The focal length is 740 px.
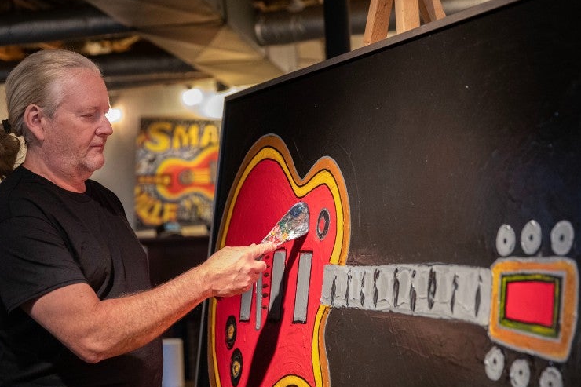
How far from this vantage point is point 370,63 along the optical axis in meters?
1.33

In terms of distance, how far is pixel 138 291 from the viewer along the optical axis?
153cm

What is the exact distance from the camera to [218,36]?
4825 mm

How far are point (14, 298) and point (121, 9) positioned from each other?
3.15 m

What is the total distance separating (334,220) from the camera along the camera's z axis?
1400 mm

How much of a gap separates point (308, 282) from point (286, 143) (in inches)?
12.5

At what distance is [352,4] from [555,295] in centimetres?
451

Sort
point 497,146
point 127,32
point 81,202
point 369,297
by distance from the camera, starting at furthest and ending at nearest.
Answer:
point 127,32
point 81,202
point 369,297
point 497,146

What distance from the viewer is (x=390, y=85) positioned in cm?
128

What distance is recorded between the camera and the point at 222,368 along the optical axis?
168 centimetres

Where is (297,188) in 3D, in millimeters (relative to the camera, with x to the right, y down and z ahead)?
(14, -10, 1529)

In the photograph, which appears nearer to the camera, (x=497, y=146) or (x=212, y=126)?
(x=497, y=146)

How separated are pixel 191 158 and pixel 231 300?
5957mm

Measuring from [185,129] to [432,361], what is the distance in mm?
6704

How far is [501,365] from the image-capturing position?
39.7 inches

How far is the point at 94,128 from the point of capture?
151 centimetres

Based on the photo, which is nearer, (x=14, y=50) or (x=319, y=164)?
(x=319, y=164)

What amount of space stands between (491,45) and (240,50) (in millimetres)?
4295

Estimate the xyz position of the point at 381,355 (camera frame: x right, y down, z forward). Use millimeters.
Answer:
(153, 272, 1238)

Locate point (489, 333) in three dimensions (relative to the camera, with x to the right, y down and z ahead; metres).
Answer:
(0.28, 0.20, 1.03)

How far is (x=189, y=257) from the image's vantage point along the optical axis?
6303mm

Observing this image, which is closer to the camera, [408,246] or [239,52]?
[408,246]

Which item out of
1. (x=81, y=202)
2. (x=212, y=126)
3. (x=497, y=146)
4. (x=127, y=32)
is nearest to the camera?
(x=497, y=146)
